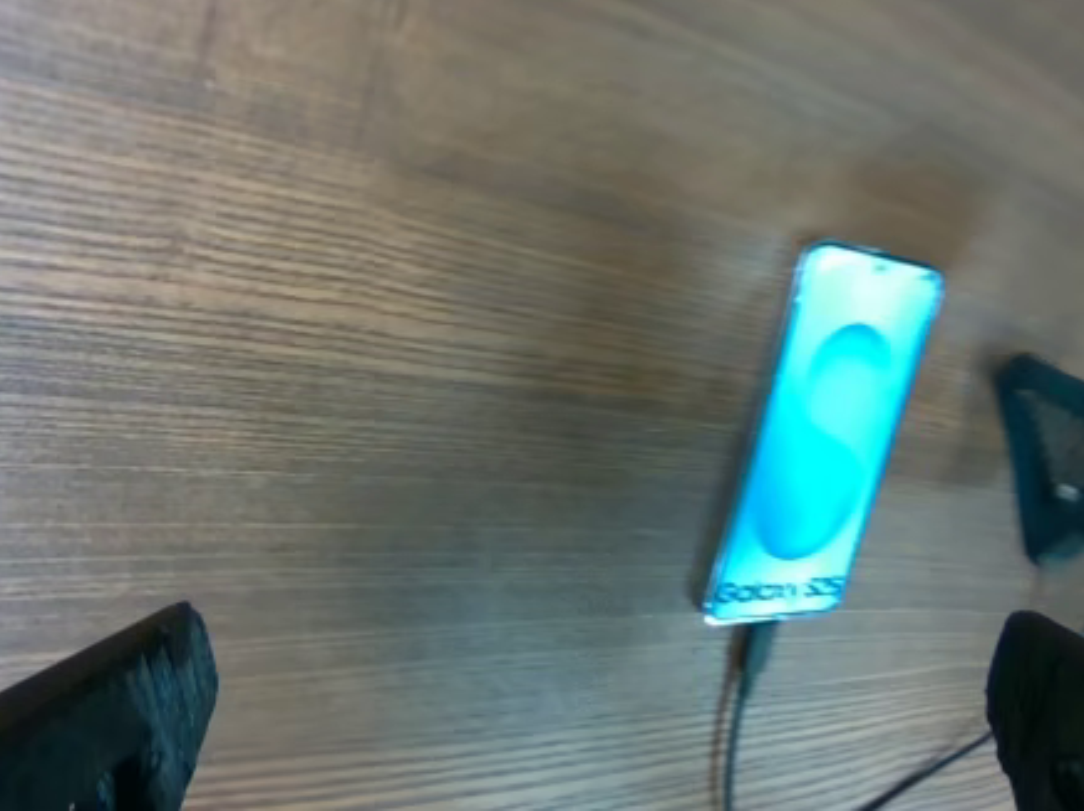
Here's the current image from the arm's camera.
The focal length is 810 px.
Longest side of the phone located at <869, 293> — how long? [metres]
Probably 0.144 metres.

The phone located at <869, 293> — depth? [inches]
The depth is 11.1 inches.

